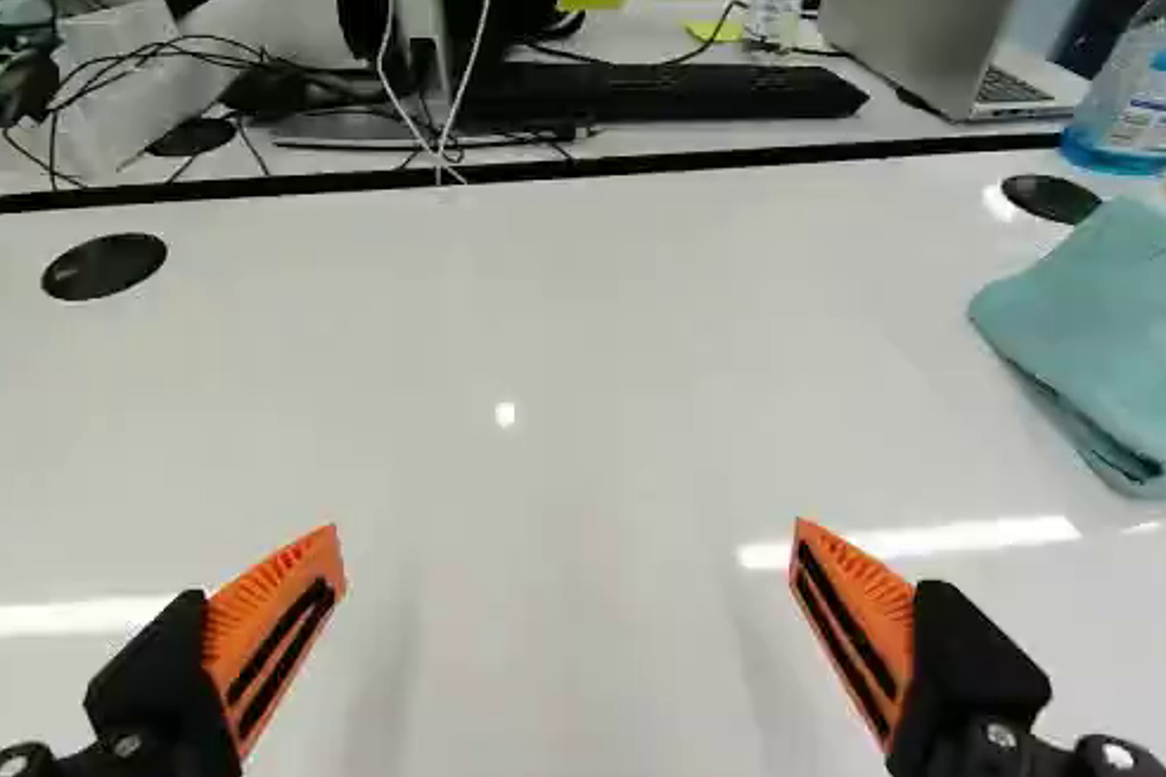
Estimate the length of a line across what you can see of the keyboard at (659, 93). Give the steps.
Physical size ≈ 42.5 cm
Opposite edges: (468, 93), (863, 93)
Apparent size = 863 - 468 = 395 px
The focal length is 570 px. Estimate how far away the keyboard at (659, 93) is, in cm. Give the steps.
Distance from the camera = focal length * physical size / apparent size = 570 * 42.5 / 395 = 61.3 cm
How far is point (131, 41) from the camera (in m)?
0.520
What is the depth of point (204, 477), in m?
0.308
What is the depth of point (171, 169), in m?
0.523
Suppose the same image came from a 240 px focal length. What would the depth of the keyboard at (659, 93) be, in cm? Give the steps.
Distance from the camera = focal length * physical size / apparent size = 240 * 42.5 / 395 = 25.8 cm
